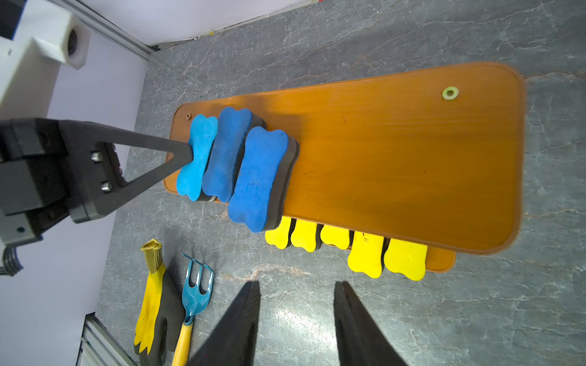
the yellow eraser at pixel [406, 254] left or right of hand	right
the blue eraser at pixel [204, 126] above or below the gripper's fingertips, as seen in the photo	above
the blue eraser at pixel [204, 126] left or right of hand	left
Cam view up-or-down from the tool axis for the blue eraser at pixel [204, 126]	up
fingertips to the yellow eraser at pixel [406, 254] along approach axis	98 mm
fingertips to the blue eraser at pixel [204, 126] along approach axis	117 mm
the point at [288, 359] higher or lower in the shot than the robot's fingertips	lower
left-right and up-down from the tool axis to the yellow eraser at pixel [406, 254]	116 mm right, then 75 mm down
